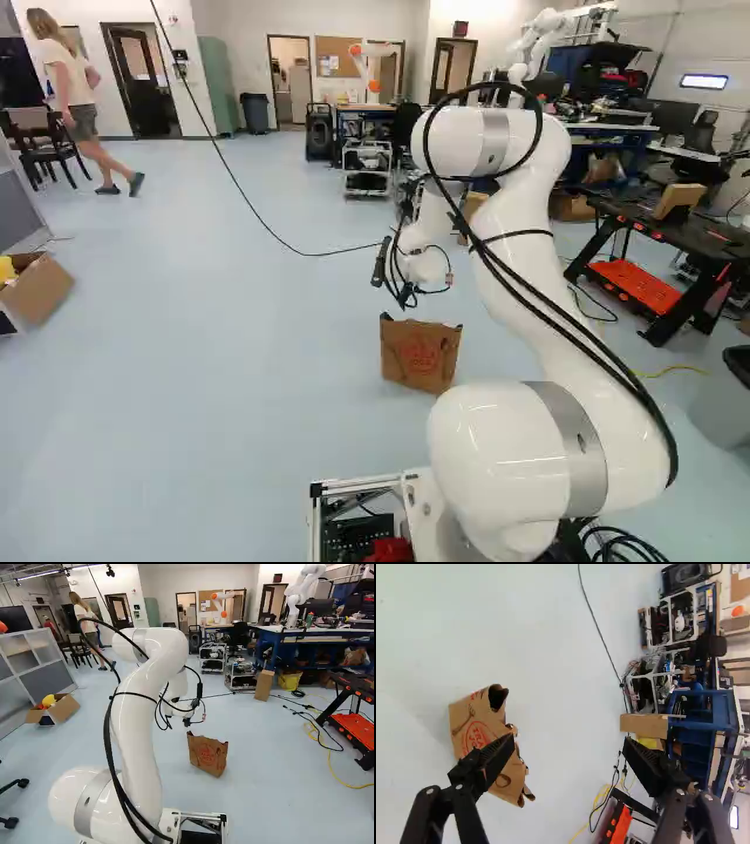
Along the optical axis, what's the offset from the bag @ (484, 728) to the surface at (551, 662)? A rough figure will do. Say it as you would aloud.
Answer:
four hundred sixty-one millimetres
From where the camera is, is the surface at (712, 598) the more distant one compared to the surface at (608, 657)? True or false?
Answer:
true
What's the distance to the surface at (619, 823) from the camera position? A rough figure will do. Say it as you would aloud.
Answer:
one thousand three hundred seventy-three millimetres
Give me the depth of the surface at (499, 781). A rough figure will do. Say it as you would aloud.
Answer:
four hundred forty-two millimetres
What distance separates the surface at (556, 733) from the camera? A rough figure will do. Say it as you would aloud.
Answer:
nine hundred forty-one millimetres
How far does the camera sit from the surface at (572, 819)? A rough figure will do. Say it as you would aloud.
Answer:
one thousand ninety-three millimetres
